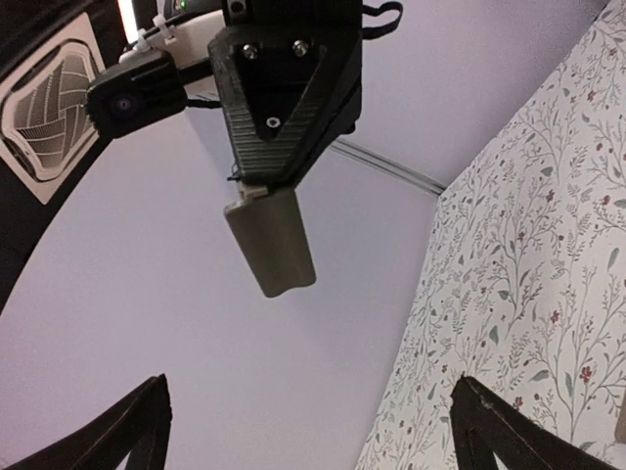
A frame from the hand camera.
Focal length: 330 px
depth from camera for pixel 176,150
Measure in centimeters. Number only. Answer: 87.5
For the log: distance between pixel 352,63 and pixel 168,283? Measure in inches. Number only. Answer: 28.3
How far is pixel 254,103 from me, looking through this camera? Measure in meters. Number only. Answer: 0.140
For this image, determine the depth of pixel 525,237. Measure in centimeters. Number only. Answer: 41.4
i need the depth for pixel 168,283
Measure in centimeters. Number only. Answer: 72.2
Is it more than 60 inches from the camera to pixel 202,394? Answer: no
